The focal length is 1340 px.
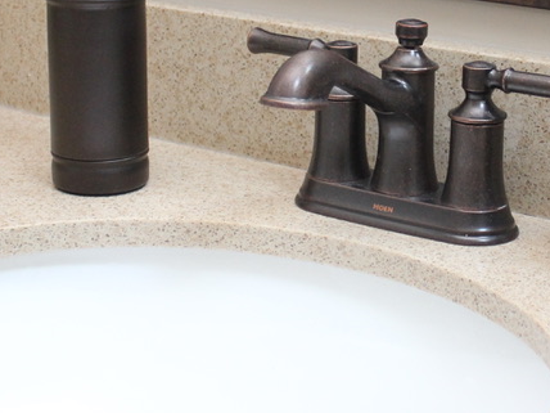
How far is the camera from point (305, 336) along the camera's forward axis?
40.4 inches

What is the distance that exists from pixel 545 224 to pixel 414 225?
109 millimetres

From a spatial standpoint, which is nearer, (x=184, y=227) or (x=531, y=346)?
(x=531, y=346)

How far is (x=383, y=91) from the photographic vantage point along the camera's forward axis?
3.27 ft

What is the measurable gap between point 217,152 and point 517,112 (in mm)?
299

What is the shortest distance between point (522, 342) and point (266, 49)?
1.02 ft

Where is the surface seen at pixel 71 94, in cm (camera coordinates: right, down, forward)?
(-16, -9, 107)

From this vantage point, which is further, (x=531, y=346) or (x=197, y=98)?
(x=197, y=98)

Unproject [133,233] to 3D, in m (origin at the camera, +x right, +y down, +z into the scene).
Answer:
(-0.11, 0.02, 1.06)

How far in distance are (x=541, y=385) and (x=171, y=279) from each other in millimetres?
326

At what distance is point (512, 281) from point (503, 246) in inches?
2.5

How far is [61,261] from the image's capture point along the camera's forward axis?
106cm

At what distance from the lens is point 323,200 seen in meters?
1.06

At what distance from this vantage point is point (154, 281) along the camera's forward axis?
1069 millimetres

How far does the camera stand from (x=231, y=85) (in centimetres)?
119

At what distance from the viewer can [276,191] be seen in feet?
3.67

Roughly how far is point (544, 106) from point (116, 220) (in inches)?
13.5

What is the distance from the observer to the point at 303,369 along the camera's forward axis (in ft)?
3.29

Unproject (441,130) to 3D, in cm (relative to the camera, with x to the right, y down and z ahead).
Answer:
(13, -6, 108)

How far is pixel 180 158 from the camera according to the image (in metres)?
1.20
